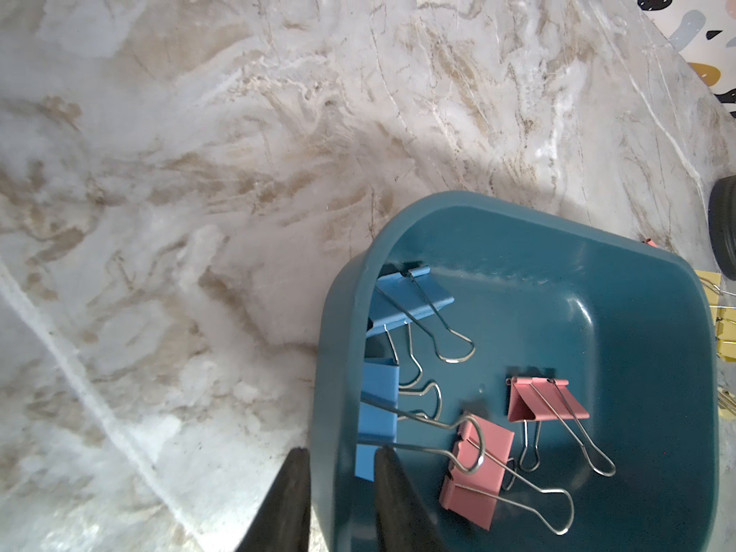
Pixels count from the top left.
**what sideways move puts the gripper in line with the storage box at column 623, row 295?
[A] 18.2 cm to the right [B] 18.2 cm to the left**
[A] 18.2 cm to the right

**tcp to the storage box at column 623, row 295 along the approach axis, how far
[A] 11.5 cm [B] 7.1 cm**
[A] 11.5 cm

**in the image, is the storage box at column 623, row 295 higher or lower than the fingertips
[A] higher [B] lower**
[A] higher

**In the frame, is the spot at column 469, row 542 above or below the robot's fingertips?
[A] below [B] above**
[A] below

